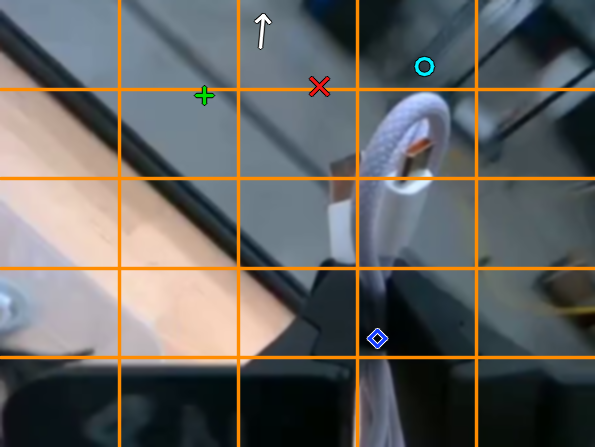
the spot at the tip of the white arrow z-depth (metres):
2.48
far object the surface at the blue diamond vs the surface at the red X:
surface at the red X
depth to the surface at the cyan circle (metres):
2.63
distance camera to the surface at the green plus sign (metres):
1.80
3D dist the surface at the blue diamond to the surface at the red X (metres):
2.42
